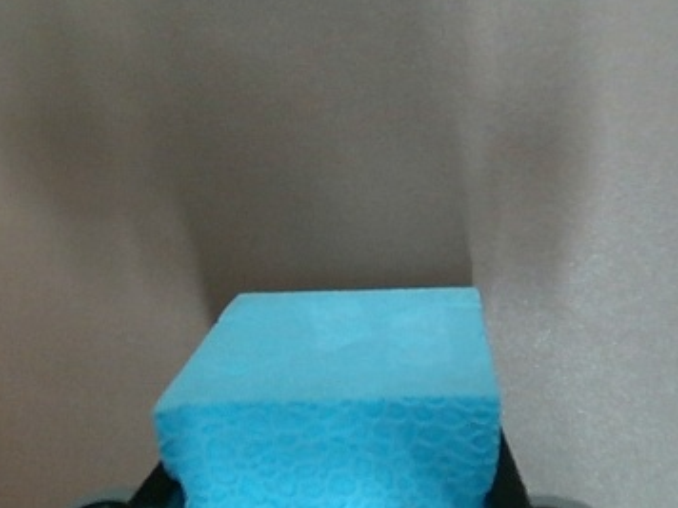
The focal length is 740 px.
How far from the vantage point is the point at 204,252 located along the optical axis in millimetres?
193

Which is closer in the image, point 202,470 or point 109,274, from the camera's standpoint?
point 202,470

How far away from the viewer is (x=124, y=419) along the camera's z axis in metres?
0.212

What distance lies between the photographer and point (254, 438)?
0.411ft

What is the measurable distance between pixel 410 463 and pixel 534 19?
0.102m

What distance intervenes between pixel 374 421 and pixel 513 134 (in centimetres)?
8.2

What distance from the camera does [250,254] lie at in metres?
0.191

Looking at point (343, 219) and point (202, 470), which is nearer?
point (202, 470)

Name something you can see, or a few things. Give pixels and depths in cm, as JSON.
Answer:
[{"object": "light blue block", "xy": [334, 488], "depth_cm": 12.6}]

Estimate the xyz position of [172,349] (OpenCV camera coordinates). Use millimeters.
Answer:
(-44, 25, 203)

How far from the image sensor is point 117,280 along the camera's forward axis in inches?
7.84

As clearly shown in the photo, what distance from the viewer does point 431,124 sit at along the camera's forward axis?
17.4cm

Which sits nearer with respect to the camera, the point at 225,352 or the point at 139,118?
the point at 225,352

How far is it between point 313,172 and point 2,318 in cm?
9.6

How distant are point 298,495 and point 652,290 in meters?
0.103

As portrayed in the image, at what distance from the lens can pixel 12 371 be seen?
0.213 m

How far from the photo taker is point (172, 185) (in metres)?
0.188

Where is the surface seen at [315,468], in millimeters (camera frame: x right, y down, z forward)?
(-4, 35, 126)
